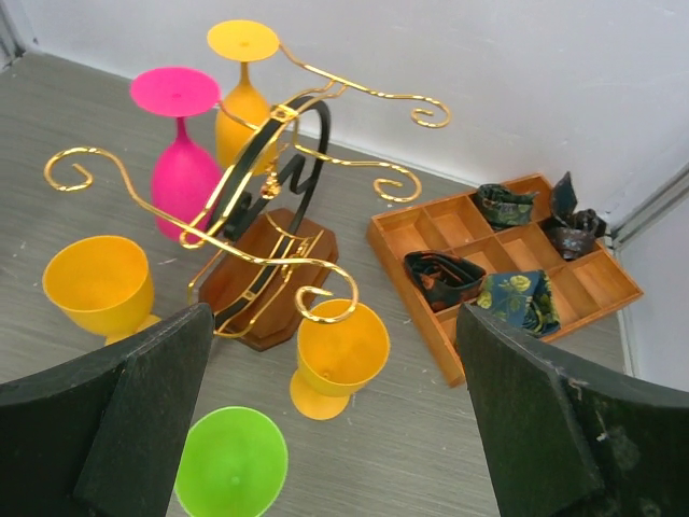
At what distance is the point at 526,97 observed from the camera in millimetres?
641

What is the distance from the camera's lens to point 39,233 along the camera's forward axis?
0.571m

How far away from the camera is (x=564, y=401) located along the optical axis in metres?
0.079

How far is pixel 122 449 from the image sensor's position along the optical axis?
0.089 metres

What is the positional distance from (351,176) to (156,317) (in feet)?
1.269

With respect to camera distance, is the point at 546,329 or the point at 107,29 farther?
the point at 107,29

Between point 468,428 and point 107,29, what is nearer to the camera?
point 468,428

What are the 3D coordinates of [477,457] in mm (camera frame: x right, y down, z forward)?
(168, 234, 508)

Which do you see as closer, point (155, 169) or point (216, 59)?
point (155, 169)

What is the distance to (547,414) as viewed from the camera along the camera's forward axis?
86 mm

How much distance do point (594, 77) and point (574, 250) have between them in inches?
9.76

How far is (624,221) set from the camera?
771 millimetres

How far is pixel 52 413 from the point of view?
6.8 centimetres

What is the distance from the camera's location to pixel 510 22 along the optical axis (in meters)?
0.566

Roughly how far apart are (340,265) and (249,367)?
198mm

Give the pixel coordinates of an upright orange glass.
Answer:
(339, 354)

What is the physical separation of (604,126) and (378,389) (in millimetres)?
530

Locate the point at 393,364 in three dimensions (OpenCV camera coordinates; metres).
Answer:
(0.072, 0.133, 0.554)
